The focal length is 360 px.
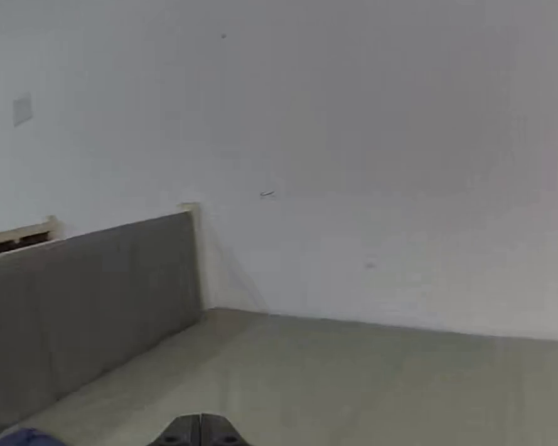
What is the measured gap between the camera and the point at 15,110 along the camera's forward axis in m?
1.54

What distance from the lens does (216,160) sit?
45.69 inches

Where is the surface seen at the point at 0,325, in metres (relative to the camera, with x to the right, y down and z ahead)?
(-0.543, 0.192, 0.532)

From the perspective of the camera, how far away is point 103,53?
4.158 feet

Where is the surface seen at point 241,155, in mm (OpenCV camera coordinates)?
(-113, -216, 1124)

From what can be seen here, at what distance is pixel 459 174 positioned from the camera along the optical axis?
35.44 inches

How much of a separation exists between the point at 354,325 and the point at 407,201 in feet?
1.28

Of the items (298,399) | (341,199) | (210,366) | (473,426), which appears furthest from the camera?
(341,199)

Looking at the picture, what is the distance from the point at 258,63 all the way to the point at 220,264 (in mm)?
679

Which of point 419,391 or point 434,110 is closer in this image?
point 419,391

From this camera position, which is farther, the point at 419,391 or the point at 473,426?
the point at 419,391

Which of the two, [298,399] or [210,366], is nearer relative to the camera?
[298,399]

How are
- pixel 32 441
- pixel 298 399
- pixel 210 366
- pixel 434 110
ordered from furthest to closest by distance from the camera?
pixel 434 110
pixel 210 366
pixel 298 399
pixel 32 441

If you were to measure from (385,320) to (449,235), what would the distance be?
0.31m

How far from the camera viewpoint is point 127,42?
1.22m

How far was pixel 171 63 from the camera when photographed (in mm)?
1165

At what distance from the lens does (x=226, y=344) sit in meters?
0.94

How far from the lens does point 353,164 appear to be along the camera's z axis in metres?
1.00

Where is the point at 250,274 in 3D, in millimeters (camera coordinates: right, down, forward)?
(-92, 170, 1174)

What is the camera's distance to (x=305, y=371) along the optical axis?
78.6 centimetres

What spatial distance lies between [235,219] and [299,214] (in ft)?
0.73

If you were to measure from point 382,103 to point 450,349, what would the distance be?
67.2 centimetres

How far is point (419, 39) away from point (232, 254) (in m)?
0.89
